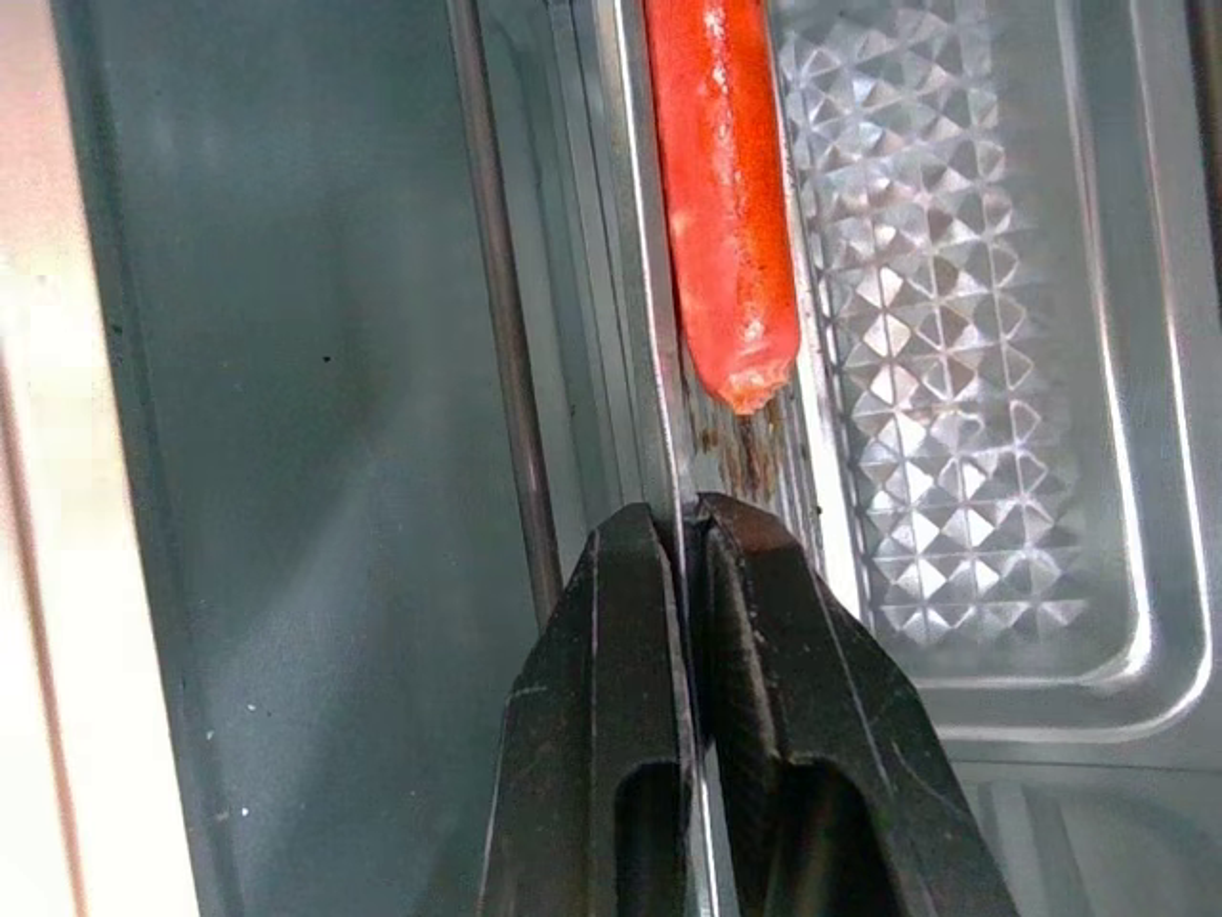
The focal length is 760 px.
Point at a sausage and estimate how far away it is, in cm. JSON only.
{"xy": [711, 62], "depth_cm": 9.3}
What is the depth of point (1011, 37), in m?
0.202
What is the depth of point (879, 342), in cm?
22.8
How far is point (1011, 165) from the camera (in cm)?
20.5
